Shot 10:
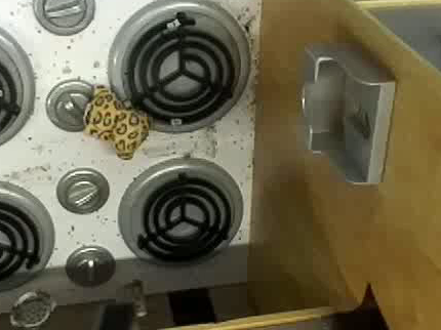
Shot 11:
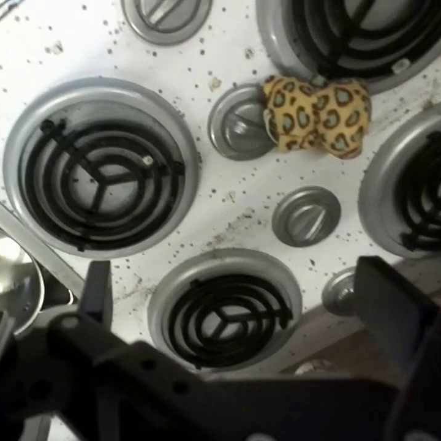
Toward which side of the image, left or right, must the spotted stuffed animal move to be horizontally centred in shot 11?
left

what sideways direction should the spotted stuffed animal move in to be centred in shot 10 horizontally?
right

